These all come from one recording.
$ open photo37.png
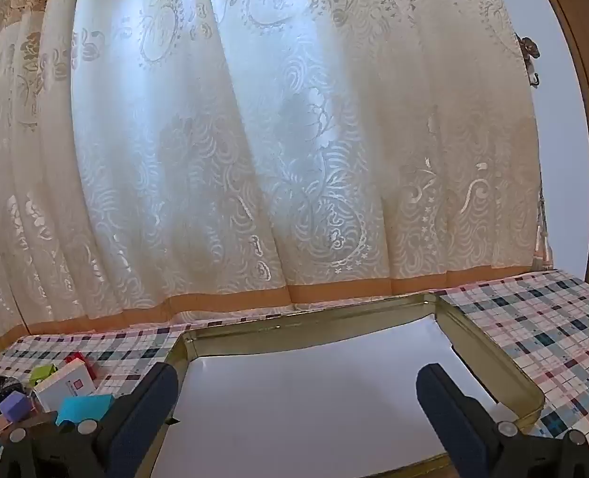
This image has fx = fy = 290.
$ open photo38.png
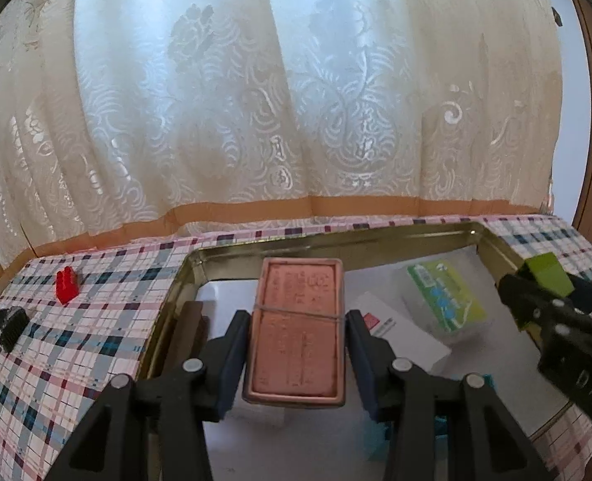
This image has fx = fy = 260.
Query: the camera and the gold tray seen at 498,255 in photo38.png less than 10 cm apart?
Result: nope
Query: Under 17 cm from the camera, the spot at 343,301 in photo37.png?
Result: nope
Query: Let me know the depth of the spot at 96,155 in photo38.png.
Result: That's 25.2 cm.
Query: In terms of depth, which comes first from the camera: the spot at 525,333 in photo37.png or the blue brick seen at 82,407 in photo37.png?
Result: The closer one is the blue brick seen at 82,407 in photo37.png.
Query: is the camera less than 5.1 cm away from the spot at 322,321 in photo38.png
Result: nope
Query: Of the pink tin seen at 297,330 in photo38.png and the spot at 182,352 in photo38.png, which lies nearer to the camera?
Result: the pink tin seen at 297,330 in photo38.png
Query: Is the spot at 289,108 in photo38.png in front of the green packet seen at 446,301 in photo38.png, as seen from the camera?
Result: nope
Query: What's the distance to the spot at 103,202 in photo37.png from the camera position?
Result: Roughly 35.3 cm from the viewpoint.
